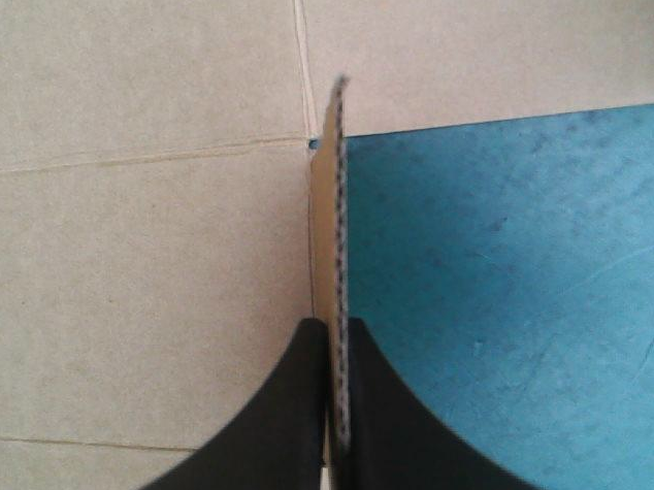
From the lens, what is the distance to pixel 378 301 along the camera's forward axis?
16.3 cm

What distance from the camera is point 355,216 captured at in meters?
0.160

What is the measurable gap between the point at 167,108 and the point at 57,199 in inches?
2.10

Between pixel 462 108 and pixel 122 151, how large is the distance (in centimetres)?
11.2

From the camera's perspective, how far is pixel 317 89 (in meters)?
0.155

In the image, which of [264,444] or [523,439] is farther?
[523,439]

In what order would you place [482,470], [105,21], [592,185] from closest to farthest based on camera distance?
[482,470] → [592,185] → [105,21]

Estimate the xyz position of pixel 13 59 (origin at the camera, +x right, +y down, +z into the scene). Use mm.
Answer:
(-109, -65, 176)

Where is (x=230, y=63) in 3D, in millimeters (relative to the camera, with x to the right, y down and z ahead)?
(-31, -58, 160)

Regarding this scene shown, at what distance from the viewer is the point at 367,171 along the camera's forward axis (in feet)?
0.515

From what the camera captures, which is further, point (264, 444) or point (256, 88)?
point (256, 88)

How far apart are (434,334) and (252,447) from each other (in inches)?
3.97

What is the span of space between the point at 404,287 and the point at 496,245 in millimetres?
30

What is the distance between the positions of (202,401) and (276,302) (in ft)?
0.149

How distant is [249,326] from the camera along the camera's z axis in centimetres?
17.2

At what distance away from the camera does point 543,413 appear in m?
0.159

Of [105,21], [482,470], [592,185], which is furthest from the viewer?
[105,21]

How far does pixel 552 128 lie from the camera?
0.475 feet

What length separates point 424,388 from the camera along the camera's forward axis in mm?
165

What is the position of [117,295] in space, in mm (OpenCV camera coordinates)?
(-74, 18, 180)

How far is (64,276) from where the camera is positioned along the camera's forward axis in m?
0.184

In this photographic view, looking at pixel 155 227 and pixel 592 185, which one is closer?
pixel 592 185

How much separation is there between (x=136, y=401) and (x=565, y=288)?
0.486 ft
